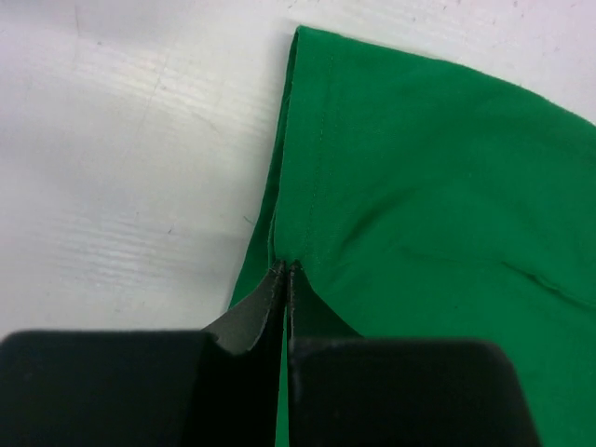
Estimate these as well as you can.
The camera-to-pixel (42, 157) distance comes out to 156 mm.
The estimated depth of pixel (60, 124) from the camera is 155 mm.
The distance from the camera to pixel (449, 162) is 190 mm.
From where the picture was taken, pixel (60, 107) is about 154 mm away.
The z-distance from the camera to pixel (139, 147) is 163 mm.
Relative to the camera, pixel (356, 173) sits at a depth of 180 mm.
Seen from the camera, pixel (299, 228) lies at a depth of 179 mm.
